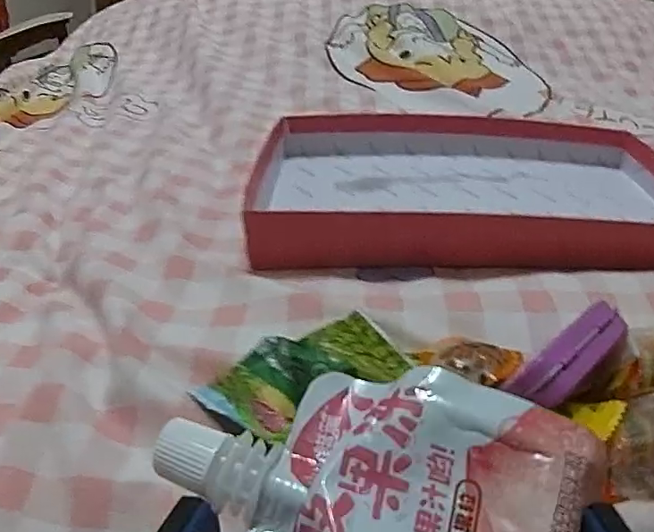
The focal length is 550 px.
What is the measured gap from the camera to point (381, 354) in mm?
184

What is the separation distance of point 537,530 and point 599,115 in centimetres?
55.2

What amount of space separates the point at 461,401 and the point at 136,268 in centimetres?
20.7

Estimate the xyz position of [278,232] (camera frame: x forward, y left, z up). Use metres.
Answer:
(0.271, 0.024, 0.017)

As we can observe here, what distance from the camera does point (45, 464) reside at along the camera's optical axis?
0.545 feet

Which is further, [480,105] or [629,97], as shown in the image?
[629,97]

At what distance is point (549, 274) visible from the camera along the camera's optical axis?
262mm

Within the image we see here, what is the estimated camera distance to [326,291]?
251mm

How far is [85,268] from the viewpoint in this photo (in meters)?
0.271

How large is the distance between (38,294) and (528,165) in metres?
0.349

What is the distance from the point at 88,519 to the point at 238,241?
0.186 m

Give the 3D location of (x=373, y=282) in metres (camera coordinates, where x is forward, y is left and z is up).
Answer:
(0.264, -0.022, -0.008)

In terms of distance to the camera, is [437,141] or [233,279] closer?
[233,279]

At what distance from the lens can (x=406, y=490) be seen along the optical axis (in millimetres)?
99

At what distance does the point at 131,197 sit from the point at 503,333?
25.4 centimetres

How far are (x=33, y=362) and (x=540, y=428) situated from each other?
0.204 m

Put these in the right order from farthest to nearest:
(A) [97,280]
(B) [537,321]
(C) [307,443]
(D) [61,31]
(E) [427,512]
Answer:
(D) [61,31] → (A) [97,280] → (B) [537,321] → (C) [307,443] → (E) [427,512]

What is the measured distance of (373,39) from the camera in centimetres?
66.3

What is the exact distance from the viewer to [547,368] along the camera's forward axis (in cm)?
15.7

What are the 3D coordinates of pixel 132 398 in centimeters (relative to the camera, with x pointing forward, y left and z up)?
(19.1, 7.4, -4.7)

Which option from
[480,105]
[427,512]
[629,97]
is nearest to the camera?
[427,512]

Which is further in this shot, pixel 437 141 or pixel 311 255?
pixel 437 141

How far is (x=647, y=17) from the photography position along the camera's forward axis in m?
0.753
